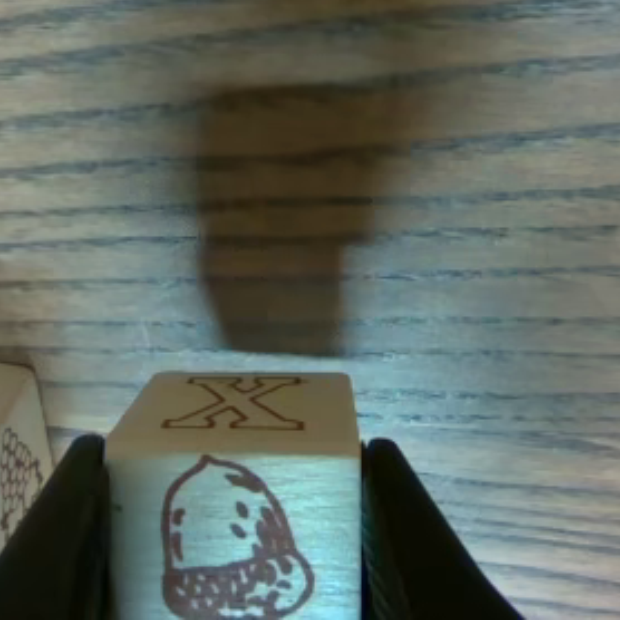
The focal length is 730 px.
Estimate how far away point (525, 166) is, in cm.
10.6
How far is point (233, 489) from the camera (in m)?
0.082
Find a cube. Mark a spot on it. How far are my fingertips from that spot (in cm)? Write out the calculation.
Where the fingertips would meet: pixel (259, 480), depth ≈ 9.5 cm
Cube: pixel (235, 444), depth ≈ 8.4 cm
Forward = object depth - fingertip depth = 8.4 - 9.5 = -1.1 cm
Right of the fingertips ≈ -0.3 cm
Down from the fingertips ≈ -0.8 cm
Total distance = √(forward² + right² + down²) = √((-1.1)² + (-0.3)² + (-0.8)²) = 1.4 cm
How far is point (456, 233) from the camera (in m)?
0.113
